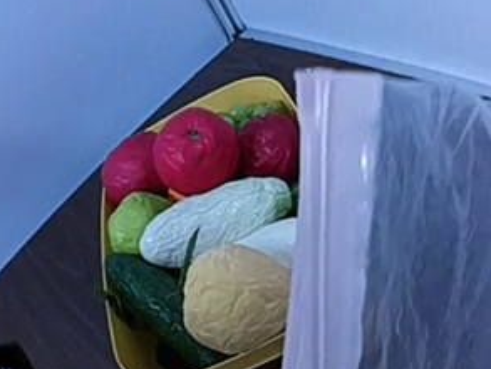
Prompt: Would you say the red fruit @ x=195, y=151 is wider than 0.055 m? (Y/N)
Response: Y

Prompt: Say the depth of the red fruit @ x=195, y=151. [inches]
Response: That's 17.5 in.

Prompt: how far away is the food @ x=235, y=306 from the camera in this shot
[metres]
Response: It's about 0.348 m away.

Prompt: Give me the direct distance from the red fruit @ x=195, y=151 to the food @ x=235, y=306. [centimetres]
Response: Looks like 15.1 cm.

